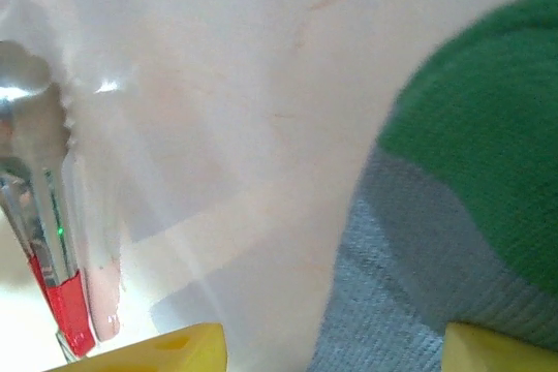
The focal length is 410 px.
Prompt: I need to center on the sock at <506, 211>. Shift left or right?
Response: Pretty sure it's right.

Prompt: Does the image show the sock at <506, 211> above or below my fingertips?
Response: In the image, the sock at <506, 211> is above the fingertips.

